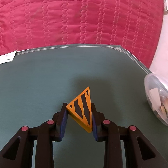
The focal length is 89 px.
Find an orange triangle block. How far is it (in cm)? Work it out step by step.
Location: (81, 109)
Edges: (68, 111), (91, 109)
Span in pixels = sqrt((91 - 68)^2 + (111 - 109)^2) = 23 px
Actual span: about 2.6 cm
Depth = focal length * actual span / span in pixels = 89 * 2.6 / 23 = 10.1 cm
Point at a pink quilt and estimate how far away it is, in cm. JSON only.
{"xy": [64, 12], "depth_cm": 34.6}
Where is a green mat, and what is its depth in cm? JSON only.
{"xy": [28, 89], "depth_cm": 20.4}
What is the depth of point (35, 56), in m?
0.34
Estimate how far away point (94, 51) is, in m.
0.39
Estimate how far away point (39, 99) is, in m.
0.18
